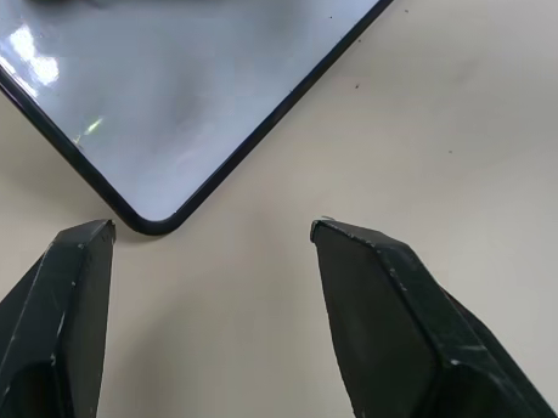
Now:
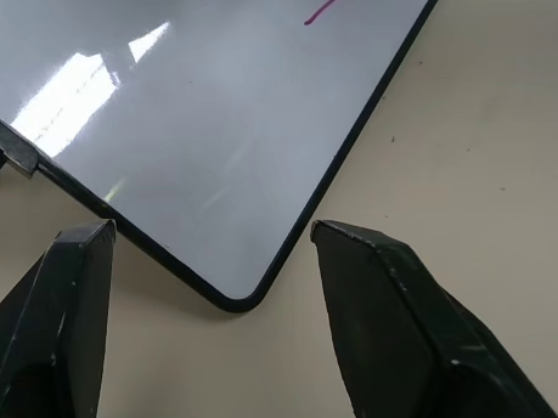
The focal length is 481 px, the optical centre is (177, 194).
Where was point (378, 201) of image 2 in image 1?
[328, 148]
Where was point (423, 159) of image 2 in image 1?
[385, 113]
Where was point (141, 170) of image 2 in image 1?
[70, 59]
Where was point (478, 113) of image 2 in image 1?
[452, 76]
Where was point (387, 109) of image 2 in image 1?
[359, 56]
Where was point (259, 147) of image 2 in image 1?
[210, 63]
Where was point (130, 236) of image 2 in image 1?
[44, 129]
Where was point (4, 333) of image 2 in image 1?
on the gripper
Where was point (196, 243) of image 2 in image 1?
[118, 152]
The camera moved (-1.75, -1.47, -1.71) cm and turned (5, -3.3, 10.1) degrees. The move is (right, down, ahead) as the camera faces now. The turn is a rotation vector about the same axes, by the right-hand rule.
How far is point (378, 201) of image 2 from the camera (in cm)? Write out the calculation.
In image 1: (328, 148)
Lens distortion: small
Without the rotation = (328, 148) rotated by (-5, 3.3, -10.1) degrees = (351, 161)
Shift in y = 161 − 201 = -40 px
Pixels from centre = 161 − 194 = -33 px
Depth = (focal length × move down − pixels from centre × move ahead) ÷ shift = (481 × (-1.47) − (-33) × (-1.71)) ÷ (-40) = (-707.07 − 56.43) ÷ (-40) = -763.5 ÷ (-40) = 19.1 cm
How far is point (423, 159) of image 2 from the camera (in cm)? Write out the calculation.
In image 1: (385, 113)
Lens distortion: small
Without the rotation = (385, 113) rotated by (-5, 3.3, -10.1) degrees = (401, 116)
Shift in y = 116 − 159 = -43 px
Pixels from centre = 116 − 194 = -78 px
Depth = (focal length × move down − pixels from centre × move ahead) ÷ shift = (481 × (-1.47) − (-78) × (-1.71)) ÷ (-43) = (-707.07 − 133.38) ÷ (-43) = -840.45 ÷ (-43) = 19.5 cm
